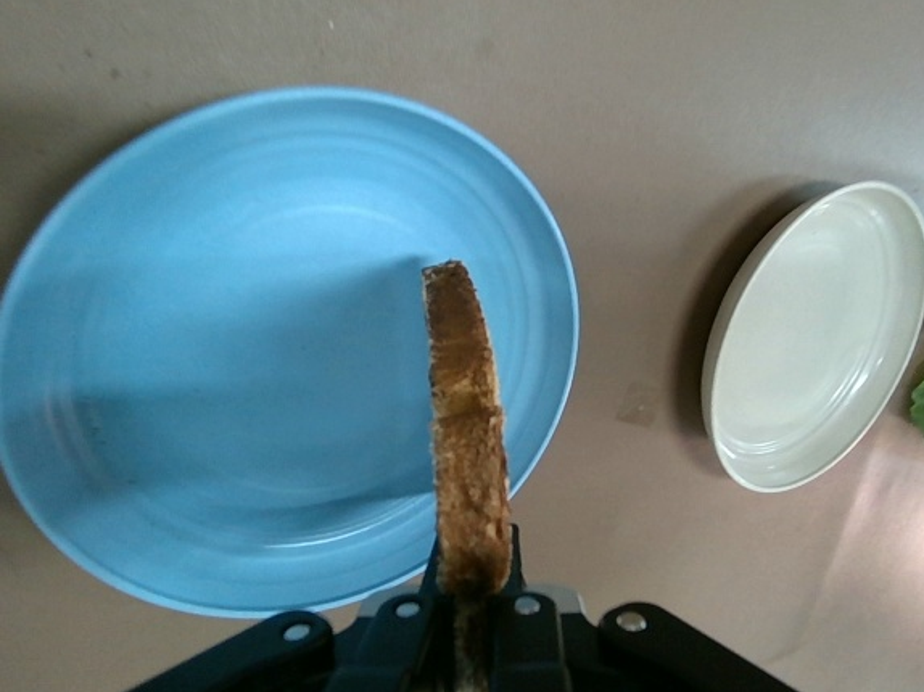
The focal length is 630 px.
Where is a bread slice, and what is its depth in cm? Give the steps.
Pixel: (470, 462)
Opposite edges: (432, 432), (503, 428)
Size in the image = sqrt((503 - 432)^2 + (432 - 428)^2) = 71 px
Actual size ≈ 1.4 cm
Depth = focal length * actual size / size in the image = 630 * 1.4 / 71 = 12.4 cm
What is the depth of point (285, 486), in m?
0.250
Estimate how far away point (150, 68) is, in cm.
19.0
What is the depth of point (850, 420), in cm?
44.6
